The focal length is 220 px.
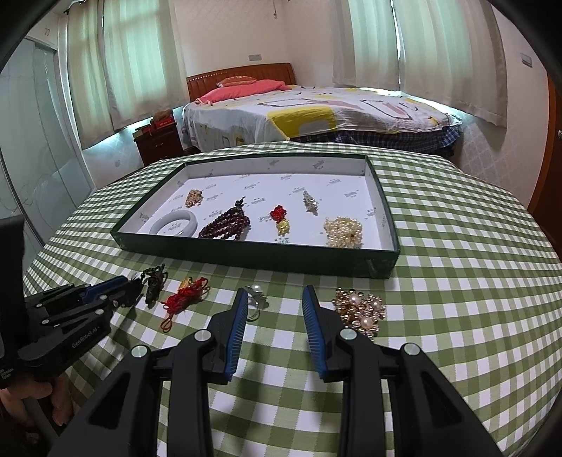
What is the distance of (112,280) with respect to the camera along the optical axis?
0.574 feet

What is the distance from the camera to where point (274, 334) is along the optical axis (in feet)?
0.49

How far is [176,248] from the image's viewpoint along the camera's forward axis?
0.21m

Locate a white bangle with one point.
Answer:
(174, 225)

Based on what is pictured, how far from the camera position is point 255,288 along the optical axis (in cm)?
16.8

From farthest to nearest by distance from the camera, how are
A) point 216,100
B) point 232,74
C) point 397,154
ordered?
point 232,74
point 216,100
point 397,154

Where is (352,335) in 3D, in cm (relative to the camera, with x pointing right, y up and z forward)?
(3.0, -3.6, 7.4)

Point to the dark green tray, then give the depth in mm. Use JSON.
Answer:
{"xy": [246, 255], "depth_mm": 187}

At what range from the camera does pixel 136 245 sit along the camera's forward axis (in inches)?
8.94

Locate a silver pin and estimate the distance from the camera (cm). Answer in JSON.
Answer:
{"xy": [310, 201], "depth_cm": 25.9}

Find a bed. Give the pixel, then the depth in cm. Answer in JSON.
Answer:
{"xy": [316, 113], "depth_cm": 54.3}

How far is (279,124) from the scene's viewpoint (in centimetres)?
52.1

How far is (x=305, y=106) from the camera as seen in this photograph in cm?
57.5

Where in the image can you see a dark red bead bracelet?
(225, 227)

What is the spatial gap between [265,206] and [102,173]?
8.814ft

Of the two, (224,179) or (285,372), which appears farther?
(224,179)

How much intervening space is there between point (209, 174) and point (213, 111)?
80.6 cm

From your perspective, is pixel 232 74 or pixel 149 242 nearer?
pixel 149 242

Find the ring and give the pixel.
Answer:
(255, 295)

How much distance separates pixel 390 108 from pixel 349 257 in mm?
1035

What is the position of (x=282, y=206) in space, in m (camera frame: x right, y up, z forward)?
(0.012, 0.045, 0.271)

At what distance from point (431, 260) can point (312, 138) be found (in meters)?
0.52

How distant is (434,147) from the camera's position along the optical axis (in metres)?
0.89
